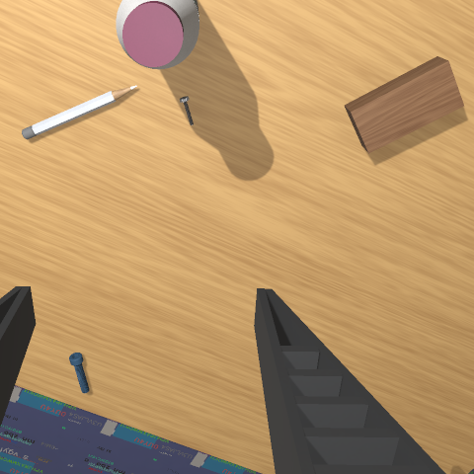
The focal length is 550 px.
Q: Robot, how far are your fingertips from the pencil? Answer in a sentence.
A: The distance from the fingertips to the pencil is 12.2 inches.
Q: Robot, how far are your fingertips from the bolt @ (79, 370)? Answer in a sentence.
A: The distance from the fingertips to the bolt @ (79, 370) is 16.4 inches.
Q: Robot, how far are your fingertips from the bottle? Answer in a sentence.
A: The distance from the fingertips to the bottle is 7.1 inches.
